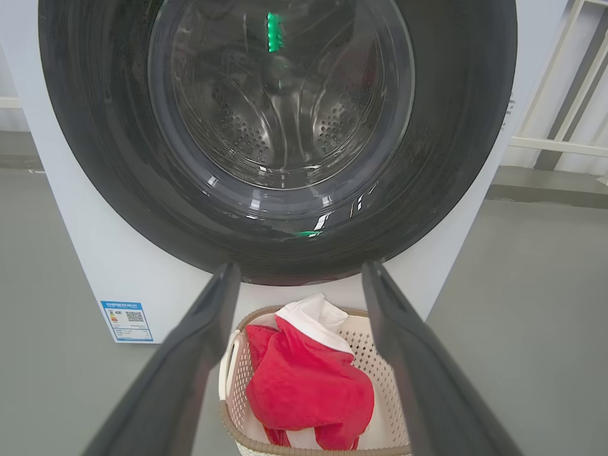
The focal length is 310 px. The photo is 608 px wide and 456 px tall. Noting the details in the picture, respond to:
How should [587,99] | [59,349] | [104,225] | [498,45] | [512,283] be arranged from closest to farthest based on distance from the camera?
1. [498,45]
2. [104,225]
3. [59,349]
4. [512,283]
5. [587,99]

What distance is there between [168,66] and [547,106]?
169.0 centimetres

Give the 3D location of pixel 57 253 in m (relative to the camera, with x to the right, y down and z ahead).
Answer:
(-0.659, 0.068, 0.803)

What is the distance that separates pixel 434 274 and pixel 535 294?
1.754 ft

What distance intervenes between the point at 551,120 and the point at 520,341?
49.00 inches

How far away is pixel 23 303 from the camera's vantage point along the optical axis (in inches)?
26.53

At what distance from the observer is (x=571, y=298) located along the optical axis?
0.850 meters

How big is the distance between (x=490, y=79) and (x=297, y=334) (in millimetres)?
433

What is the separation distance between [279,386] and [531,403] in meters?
0.511

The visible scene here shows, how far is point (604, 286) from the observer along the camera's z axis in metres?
0.903

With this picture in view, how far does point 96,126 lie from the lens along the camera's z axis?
0.342 m

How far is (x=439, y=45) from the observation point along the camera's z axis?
314mm

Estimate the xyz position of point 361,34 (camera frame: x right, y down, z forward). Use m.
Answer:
(0.066, -0.220, 0.341)

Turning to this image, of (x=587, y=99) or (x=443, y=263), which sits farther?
(x=587, y=99)

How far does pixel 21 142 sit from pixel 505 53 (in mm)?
1451

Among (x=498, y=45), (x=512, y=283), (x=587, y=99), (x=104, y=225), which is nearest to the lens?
(x=498, y=45)

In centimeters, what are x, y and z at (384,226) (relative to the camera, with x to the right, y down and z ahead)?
(11.3, -0.2, 43.3)

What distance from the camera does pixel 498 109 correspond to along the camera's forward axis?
343 millimetres

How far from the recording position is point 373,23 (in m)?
0.330

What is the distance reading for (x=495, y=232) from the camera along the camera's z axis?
3.652ft

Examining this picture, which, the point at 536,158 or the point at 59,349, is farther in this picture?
the point at 536,158

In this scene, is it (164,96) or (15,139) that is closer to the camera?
(164,96)

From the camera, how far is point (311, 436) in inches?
17.14
